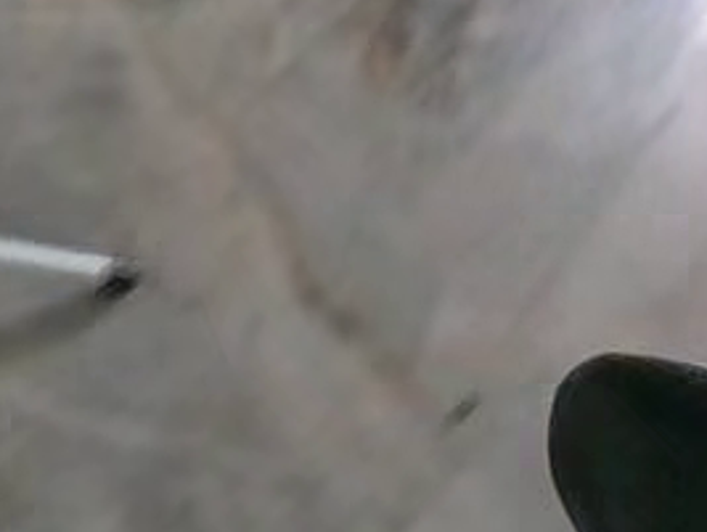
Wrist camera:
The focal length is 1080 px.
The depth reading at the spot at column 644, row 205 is 100.6 cm.
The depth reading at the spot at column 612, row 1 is 113.8 cm.
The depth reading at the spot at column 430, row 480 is 80.7 cm.
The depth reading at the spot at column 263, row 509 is 75.6 cm.
